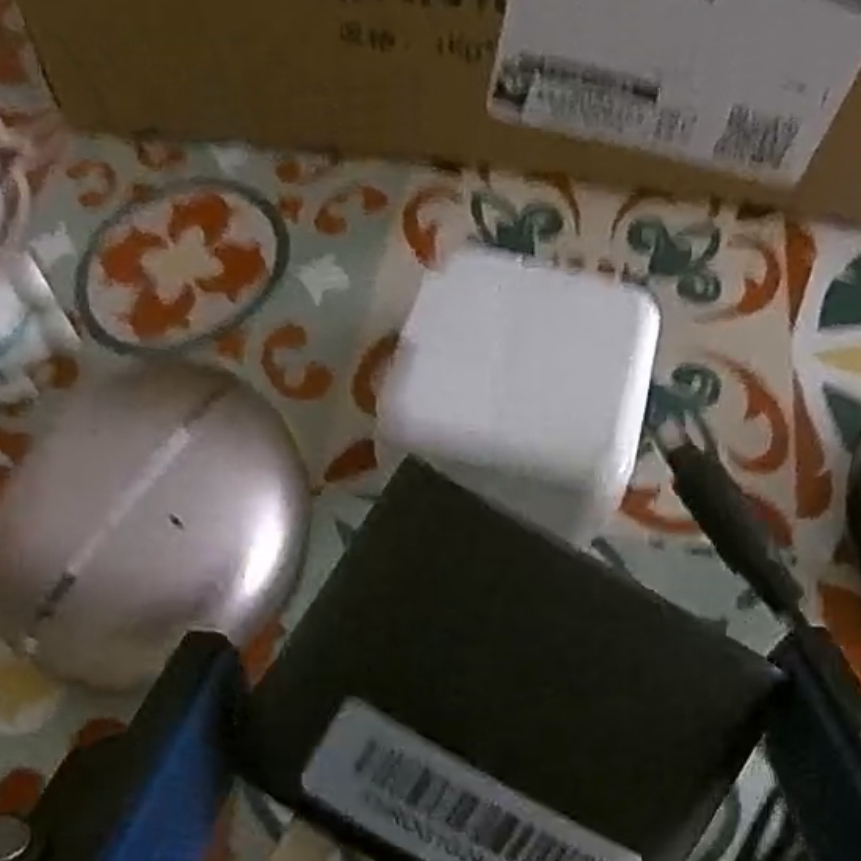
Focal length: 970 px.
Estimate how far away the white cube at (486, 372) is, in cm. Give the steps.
Physical span ≈ 4.4 cm
Edges: (398, 341), (640, 427)
Span in pixels = √((640 − 398)² + (427 − 341)²) = 257 px
Depth = focal length × physical span / span in pixels = 970 × 4.4 / 257 = 16.6 cm
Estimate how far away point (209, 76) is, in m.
0.21
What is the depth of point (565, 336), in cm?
16.8
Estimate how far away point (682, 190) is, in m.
0.23
